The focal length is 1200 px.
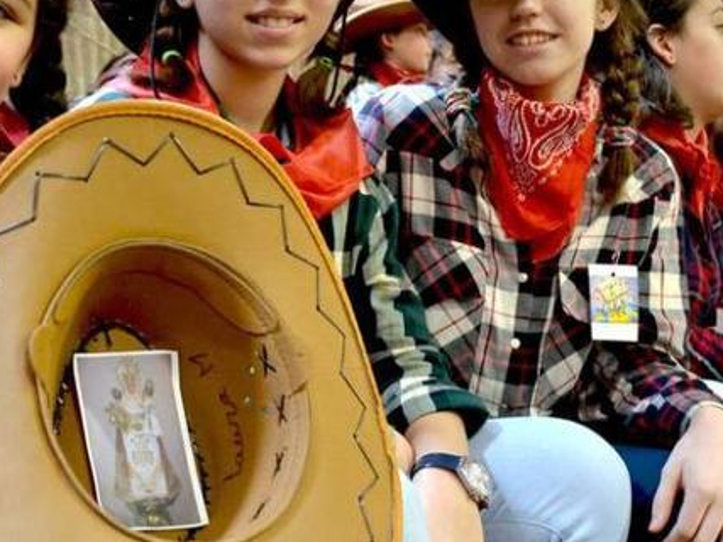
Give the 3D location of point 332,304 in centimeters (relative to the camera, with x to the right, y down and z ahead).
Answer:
(-2, 3, 92)

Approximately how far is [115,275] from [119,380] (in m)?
0.07

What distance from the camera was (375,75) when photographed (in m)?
2.32

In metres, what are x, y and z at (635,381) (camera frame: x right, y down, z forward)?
(0.32, 0.13, 1.46)

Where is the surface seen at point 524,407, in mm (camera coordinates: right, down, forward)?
(189, 160, 1446)

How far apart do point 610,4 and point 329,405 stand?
907 mm

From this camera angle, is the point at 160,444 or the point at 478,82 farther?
the point at 478,82

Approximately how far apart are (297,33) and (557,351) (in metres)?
0.52

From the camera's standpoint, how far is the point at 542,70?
58.2 inches

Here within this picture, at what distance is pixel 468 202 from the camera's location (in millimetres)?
1447

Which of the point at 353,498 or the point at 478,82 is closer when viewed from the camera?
the point at 353,498

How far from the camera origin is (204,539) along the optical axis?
32.2 inches

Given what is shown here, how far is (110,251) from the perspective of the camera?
803 millimetres

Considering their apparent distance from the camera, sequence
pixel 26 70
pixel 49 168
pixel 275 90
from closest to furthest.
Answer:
pixel 49 168 → pixel 26 70 → pixel 275 90

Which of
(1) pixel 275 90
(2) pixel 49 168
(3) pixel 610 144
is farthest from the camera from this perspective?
(3) pixel 610 144

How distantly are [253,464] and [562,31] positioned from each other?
2.70 feet

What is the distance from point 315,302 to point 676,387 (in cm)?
65

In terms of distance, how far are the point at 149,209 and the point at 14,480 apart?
22cm

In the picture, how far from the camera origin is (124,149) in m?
0.82

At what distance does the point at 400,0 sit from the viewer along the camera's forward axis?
89.1 inches

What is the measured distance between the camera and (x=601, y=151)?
1543mm

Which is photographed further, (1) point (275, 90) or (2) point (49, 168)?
(1) point (275, 90)

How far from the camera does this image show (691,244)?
5.81 feet
